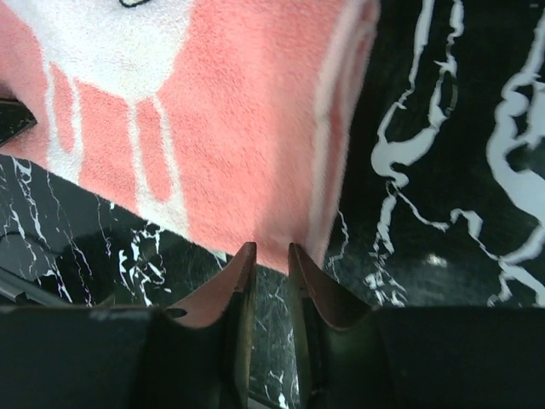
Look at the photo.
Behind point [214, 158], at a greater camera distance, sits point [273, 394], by 76mm.
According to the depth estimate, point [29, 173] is 264mm from the camera.
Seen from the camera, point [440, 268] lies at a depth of 138mm.
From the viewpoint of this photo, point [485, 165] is 117mm away.
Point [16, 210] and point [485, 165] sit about 358mm from each other.
